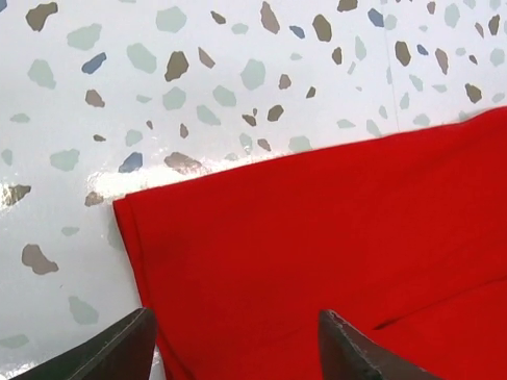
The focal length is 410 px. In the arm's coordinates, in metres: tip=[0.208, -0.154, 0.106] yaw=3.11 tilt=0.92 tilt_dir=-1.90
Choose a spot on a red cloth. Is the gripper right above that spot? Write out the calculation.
Red cloth: at (434, 235)
Spot straight below the gripper: (183, 296)
Offset right in the picture: about 0.193 m
Offset up in the picture: about 0.040 m
Picture right, in the arm's axes = (cos(yaw), sin(yaw)) = (cos(3.11), sin(3.11)) = (-1.000, 0.032)
Picture up, in the arm's axes = (-sin(yaw), cos(yaw)) = (-0.032, -1.000)
Move = offset right * picture right + offset up * picture up = 0.193 * (-1.000, 0.032) + 0.040 * (-0.032, -1.000) = (-0.194, -0.034) m
New position = tip + move = (0.208, -0.154) + (-0.194, -0.034) = (0.014, -0.188) m
Distance to move = sqrt((-0.194)^2 + (-0.034)^2) = 0.197 m
Lined up (within 0.02 m)? 0.197 >= 0.02, so no
